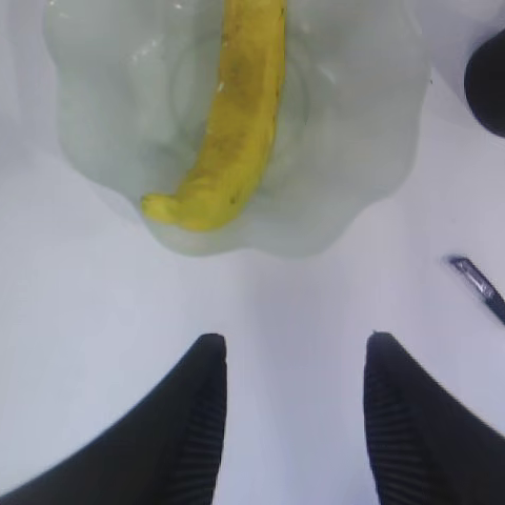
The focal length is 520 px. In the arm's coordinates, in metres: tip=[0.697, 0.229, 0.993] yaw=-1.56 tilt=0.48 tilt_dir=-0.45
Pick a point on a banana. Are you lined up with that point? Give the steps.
Banana: at (214, 194)
Spot straight below the gripper: (216, 303)
Gap right in the picture ~ -0.008 m
Gap up in the picture ~ 0.061 m
Picture right, in the arm's axes = (cos(yaw), sin(yaw)) = (cos(-1.56), sin(-1.56)) = (0.011, -1.000)
Picture up, in the arm's axes = (-sin(yaw), cos(yaw)) = (1.000, 0.011)
Move = gap right * picture right + gap up * picture up = -0.008 * (0.011, -1.000) + 0.061 * (1.000, 0.011) = (0.061, 0.009) m
Goal = tip + move = (0.697, 0.229) + (0.061, 0.009) = (0.758, 0.238) m
Length of the move = sqrt(0.061**2 + 0.009**2) = 0.062 m
Lined up (within 0.02 m)? 0.062 >= 0.02, so no
